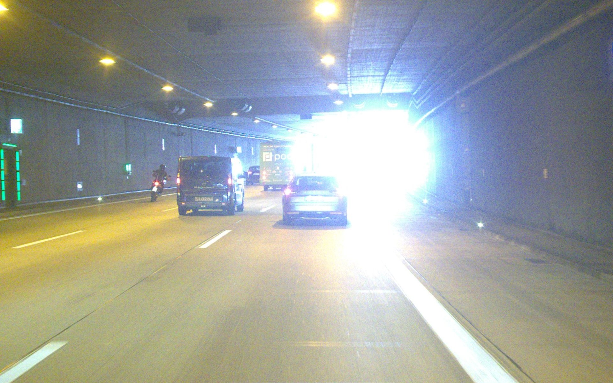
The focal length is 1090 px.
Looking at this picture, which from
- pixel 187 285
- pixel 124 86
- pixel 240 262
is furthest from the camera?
pixel 124 86

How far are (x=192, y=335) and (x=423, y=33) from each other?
20869 millimetres

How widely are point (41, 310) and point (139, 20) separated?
14.4 meters

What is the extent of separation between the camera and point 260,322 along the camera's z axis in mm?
11079

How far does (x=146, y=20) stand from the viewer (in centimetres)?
2540

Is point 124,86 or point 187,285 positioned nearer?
point 187,285

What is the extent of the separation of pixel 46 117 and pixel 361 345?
3467 cm

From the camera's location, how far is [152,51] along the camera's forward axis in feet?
105

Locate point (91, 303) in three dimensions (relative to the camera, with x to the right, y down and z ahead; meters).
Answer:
(-2.41, 1.31, 12.40)

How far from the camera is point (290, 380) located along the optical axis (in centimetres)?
791

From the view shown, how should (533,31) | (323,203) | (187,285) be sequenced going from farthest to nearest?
(323,203)
(533,31)
(187,285)

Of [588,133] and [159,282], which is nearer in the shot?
[159,282]

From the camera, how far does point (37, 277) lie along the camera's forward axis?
50.4ft

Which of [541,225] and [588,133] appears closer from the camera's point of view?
[588,133]

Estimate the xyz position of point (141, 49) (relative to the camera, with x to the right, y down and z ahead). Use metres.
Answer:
(-4.72, -3.97, 31.68)

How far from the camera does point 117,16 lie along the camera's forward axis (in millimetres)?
24545

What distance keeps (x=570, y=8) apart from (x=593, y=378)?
41.8 ft

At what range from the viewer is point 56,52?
31.3 metres

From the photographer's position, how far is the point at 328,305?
12.2 metres

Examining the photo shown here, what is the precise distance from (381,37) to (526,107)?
17.3 feet

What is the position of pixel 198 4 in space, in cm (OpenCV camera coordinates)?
(-227, -389, 2343)

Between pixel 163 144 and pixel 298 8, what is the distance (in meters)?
42.1

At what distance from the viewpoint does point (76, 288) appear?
14021mm
